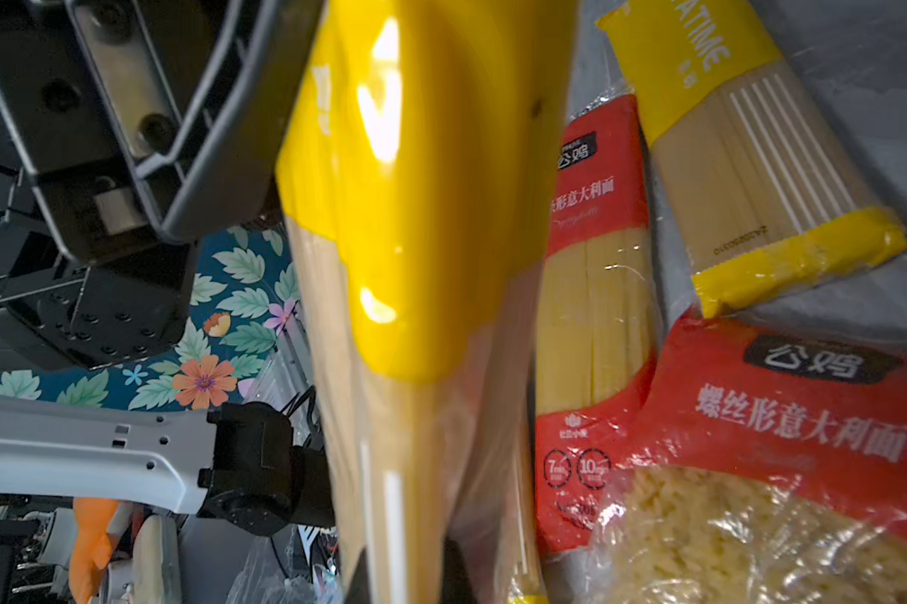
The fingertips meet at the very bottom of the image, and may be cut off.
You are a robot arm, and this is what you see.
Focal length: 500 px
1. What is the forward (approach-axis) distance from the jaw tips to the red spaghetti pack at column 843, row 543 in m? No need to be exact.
0.06 m
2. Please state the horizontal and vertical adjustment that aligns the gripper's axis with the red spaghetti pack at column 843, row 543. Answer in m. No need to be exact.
Right 0.15 m, then down 0.07 m
